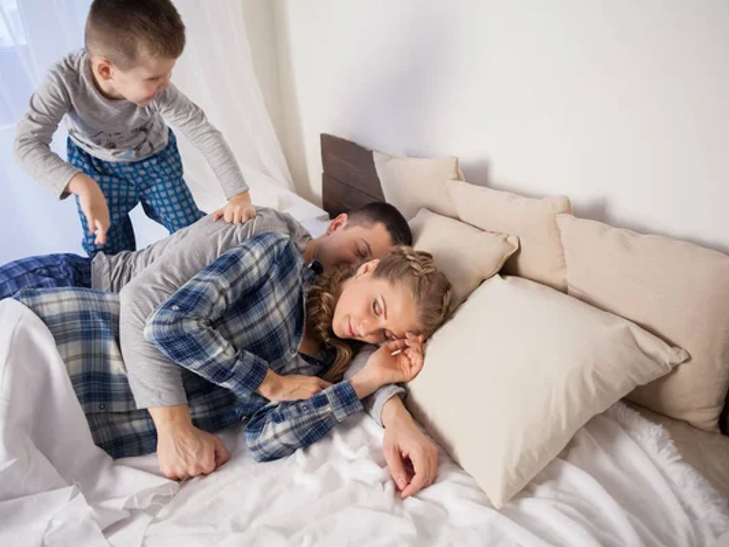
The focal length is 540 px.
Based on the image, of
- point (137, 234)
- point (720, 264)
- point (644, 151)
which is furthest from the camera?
point (137, 234)

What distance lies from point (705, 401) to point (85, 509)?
1.22 metres

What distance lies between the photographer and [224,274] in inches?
47.4

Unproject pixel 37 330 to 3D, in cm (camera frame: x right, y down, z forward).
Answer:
(-70, 12, 114)

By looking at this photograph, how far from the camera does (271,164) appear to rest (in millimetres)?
2518

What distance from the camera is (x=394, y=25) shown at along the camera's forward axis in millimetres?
1825

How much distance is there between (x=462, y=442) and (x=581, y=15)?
991 millimetres

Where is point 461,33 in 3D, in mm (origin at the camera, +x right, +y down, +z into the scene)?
(281, -697, 1565)

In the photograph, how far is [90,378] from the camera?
3.92 feet

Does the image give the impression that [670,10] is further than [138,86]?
No

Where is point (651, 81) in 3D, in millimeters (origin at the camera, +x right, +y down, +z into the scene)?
(603, -404, 1144)

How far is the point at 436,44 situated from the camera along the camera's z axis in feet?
5.46

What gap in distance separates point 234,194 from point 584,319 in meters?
1.06

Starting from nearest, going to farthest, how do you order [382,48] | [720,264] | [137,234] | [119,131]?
[720,264] < [119,131] < [382,48] < [137,234]

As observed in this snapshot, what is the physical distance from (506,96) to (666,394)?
0.84 m

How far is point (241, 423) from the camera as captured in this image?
4.33ft

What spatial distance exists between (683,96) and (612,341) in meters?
0.51

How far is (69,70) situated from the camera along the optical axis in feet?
4.88

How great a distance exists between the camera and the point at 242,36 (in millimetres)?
2307

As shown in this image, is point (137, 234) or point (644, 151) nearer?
point (644, 151)

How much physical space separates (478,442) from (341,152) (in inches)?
56.3

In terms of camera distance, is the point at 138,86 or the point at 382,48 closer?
the point at 138,86

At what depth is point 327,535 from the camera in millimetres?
953
